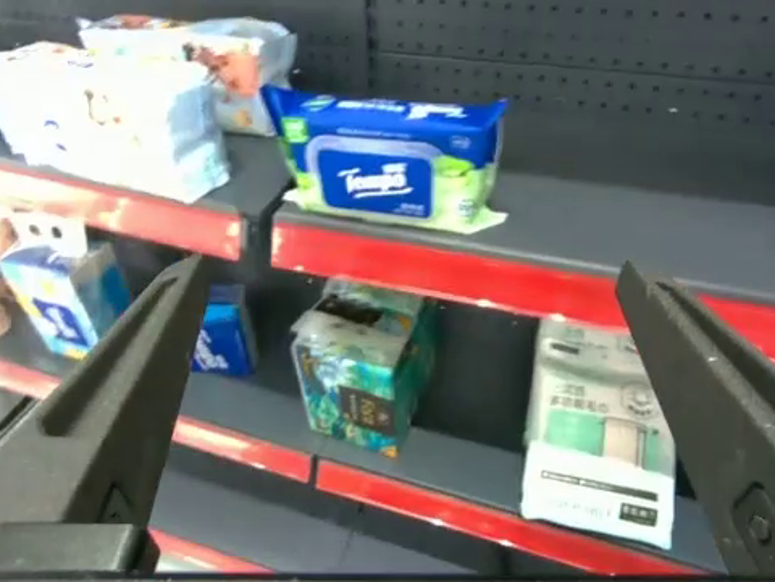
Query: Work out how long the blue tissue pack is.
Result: 6.6 inches.
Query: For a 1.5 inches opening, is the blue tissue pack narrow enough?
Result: No.
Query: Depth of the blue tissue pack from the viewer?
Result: 15.9 inches.
